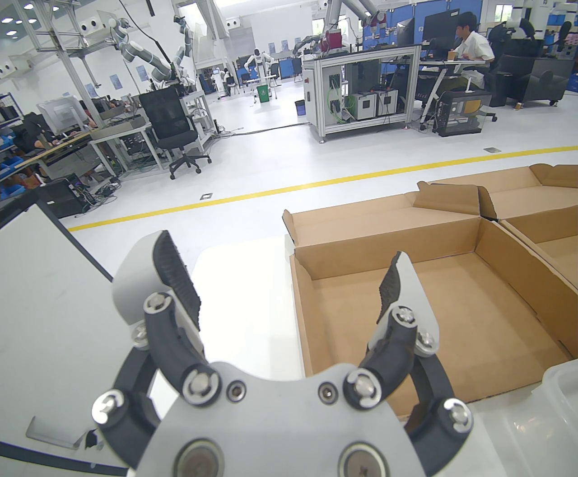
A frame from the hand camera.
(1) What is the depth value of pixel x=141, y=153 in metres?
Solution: 3.65 m
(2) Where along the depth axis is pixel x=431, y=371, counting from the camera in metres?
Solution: 0.07 m
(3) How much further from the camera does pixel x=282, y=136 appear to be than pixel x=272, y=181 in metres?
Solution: 1.11 m
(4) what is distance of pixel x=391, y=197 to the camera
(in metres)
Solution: 0.57 m
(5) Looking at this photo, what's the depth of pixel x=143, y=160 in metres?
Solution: 3.65 m
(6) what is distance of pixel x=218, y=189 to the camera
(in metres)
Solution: 2.36 m
